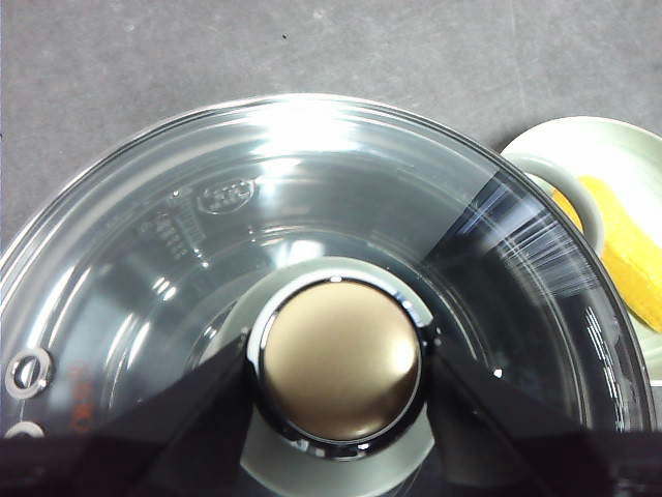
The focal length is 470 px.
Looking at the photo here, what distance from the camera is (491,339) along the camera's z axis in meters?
0.23

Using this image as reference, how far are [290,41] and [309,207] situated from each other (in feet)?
0.79

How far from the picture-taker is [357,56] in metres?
0.40

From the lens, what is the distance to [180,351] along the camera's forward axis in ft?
0.72

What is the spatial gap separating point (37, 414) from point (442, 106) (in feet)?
1.13

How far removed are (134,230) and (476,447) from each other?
0.16 meters

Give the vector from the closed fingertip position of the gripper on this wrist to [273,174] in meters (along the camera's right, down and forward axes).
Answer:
(-0.029, -0.061, 0.079)

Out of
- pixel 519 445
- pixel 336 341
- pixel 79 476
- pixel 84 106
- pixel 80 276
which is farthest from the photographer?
pixel 84 106

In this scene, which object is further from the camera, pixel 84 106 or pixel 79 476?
pixel 84 106

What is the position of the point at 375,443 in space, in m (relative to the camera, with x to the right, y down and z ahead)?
(0.008, 0.044, 0.106)

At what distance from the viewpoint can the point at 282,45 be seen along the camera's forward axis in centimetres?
40.0

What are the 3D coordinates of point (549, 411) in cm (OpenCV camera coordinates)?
(3.9, 3.0, 8.6)

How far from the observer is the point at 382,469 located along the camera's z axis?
0.405ft

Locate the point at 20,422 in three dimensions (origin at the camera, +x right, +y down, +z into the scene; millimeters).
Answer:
(-113, 62, 167)

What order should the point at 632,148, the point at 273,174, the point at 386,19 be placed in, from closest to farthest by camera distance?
1. the point at 273,174
2. the point at 632,148
3. the point at 386,19

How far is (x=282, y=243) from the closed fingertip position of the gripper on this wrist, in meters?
0.10

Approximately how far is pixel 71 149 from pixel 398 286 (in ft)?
1.02

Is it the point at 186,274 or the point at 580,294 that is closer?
the point at 580,294

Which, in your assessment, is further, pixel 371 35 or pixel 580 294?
pixel 371 35

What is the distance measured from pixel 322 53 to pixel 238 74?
0.07 m

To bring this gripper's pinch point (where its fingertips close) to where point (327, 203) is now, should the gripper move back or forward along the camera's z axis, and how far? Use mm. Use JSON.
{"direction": "forward", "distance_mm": 89}

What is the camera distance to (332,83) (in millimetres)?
390

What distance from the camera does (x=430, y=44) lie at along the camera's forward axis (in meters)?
0.42

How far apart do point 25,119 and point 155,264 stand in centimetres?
23.1

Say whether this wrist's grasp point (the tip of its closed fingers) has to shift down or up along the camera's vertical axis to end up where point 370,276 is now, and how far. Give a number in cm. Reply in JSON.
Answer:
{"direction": "up", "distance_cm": 2.0}

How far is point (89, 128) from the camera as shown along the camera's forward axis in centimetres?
35.1

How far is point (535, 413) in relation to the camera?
85 mm
